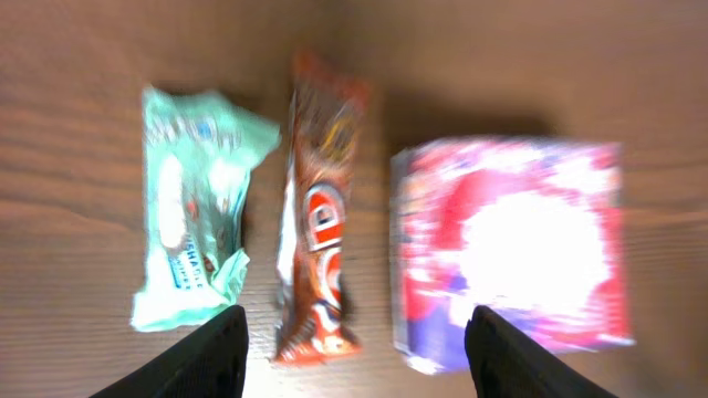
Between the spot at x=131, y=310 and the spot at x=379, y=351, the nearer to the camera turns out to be the spot at x=131, y=310.
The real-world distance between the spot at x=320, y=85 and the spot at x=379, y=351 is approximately 0.17 m.
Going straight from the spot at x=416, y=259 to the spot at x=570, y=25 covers 0.23 m.
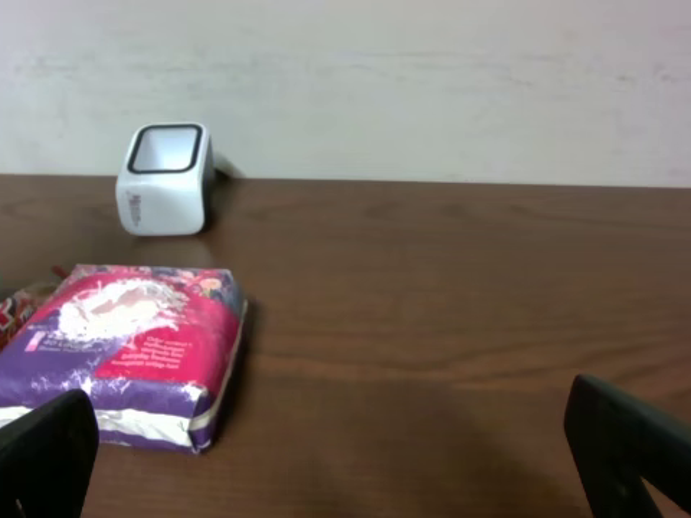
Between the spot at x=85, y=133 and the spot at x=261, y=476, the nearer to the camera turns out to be the spot at x=261, y=476.
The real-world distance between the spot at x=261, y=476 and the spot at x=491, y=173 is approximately 0.47 m.
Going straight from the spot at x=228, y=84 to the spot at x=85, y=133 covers 0.21 m.
